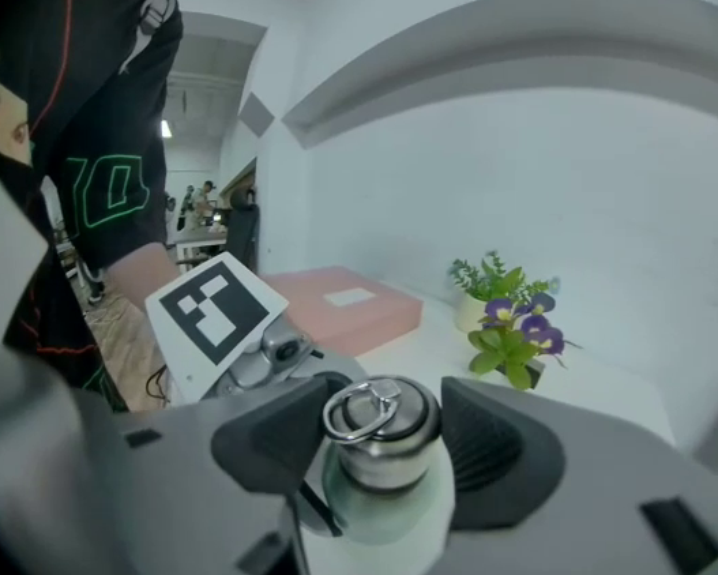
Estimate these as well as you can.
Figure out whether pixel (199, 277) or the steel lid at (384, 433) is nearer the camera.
the steel lid at (384, 433)

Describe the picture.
A wide-angle view shows dark gripper fingers around a metal cap with a ring, with a pink box and plants on a white table, a person in dark clothes beside a black-and-white square marker on the left, and a room with people in the background.

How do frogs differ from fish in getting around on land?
Frogs have legs they can hop with, while most fish can't move around on land.

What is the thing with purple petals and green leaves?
A small flowering plant

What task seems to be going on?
A gripper is holding the metal cap with a ring on top, seemingly to lift it or put it in place.

